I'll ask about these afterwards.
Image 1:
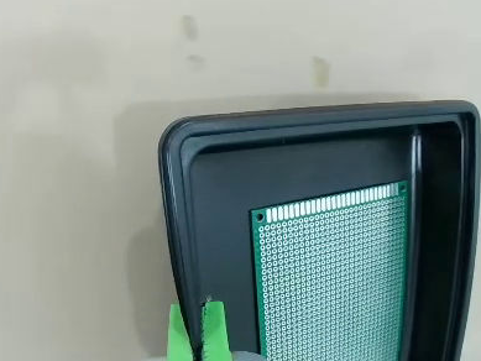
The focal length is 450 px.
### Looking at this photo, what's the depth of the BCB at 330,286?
178 mm

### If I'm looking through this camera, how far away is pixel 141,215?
172 mm

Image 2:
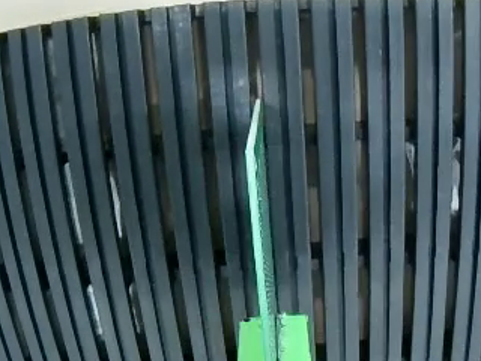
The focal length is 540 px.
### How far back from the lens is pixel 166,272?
179 mm

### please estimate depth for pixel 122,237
180 mm

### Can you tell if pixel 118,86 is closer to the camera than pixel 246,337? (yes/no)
no

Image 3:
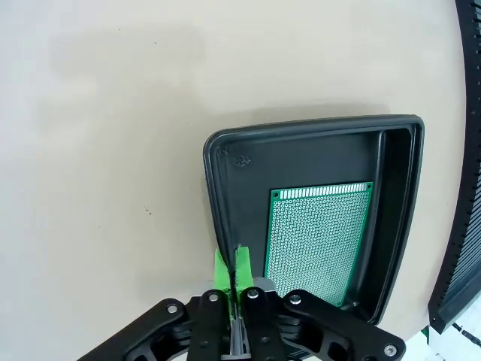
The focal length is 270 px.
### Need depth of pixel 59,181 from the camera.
119 mm

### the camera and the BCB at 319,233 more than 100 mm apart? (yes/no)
yes

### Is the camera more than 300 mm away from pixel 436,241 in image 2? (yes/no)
no

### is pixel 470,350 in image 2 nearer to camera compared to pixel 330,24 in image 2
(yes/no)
no

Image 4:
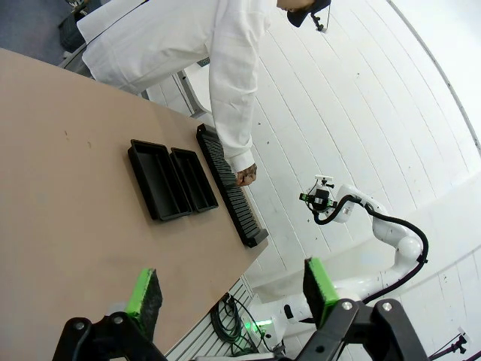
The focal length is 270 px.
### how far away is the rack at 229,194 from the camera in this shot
959 mm

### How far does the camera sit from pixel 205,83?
1518 mm

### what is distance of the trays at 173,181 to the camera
661 mm

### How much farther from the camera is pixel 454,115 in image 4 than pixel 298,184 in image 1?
1487 mm

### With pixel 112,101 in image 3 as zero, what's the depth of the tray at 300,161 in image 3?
32 mm

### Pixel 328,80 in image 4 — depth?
2017 mm

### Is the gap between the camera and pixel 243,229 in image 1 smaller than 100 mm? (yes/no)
no

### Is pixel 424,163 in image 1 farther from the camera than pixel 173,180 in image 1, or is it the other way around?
pixel 424,163 in image 1

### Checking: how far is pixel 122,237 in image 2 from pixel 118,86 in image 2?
50 mm

